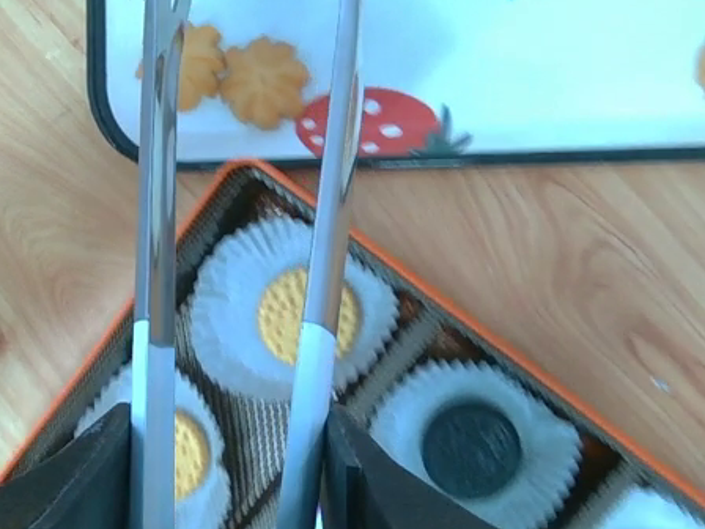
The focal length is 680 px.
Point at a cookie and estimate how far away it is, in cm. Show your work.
Location: (266, 79)
Edges: (257, 127), (271, 40)
Span in the image = √((271 - 257)² + (127 - 40)²) = 88 px
Physical span ≈ 4.2 cm
Depth = focal length × physical span / span in the image = 680 × 4.2 / 88 = 32.5 cm
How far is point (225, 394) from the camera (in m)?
0.328
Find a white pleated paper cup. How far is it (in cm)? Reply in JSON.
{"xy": [262, 252], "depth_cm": 32.3}
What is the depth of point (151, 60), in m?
0.157
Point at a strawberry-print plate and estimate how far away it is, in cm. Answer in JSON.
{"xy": [545, 59], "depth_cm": 31.1}
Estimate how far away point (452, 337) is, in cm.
28.9
